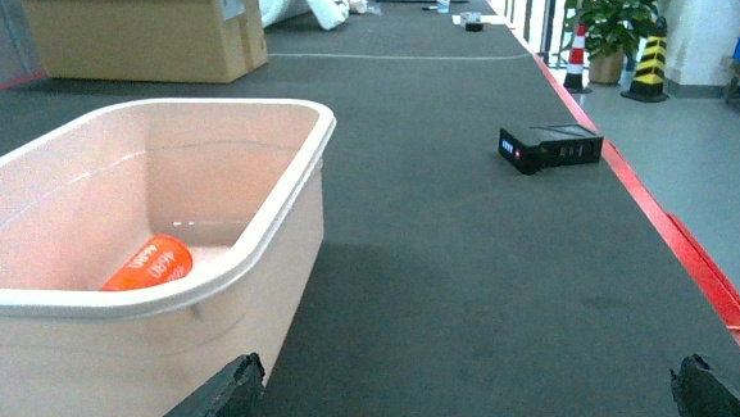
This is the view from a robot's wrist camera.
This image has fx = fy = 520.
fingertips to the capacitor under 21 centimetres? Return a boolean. False
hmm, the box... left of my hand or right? Left
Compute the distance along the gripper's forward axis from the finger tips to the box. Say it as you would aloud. Eleven centimetres
